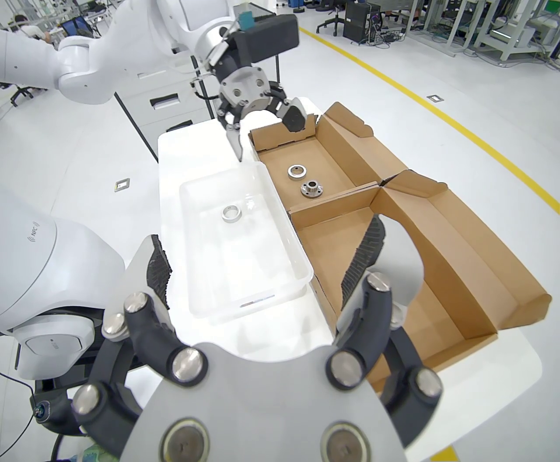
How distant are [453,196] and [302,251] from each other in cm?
47.8

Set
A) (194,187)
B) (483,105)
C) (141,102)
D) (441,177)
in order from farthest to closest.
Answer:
(483,105), (441,177), (141,102), (194,187)

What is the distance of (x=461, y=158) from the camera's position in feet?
4.816

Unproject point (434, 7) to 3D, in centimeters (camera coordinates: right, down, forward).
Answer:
(250.6, -326.3, 281.4)

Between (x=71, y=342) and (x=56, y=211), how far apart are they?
166.8 cm

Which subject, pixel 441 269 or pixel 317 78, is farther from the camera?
pixel 317 78

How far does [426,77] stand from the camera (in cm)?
217.5

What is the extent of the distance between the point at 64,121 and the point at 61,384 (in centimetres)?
300.9

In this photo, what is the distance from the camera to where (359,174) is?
0.523 meters

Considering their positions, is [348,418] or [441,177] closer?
[348,418]

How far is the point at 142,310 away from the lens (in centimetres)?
7.4

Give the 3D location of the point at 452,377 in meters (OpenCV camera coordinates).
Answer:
(0.289, 0.246, 0.305)

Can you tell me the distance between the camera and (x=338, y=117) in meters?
0.664

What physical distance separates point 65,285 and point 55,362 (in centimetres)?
19.5

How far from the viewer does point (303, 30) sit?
136.05 inches

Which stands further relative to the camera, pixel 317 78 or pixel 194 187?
pixel 317 78

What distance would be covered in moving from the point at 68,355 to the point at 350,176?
29.65 inches

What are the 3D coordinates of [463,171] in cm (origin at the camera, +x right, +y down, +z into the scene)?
(135.9, -35.5, 139.7)

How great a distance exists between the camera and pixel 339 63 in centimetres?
255.5

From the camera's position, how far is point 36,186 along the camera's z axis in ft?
5.637

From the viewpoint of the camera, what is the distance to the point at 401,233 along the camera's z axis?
0.088 m

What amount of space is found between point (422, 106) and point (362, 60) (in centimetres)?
120.6

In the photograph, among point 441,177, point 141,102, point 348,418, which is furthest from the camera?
point 441,177
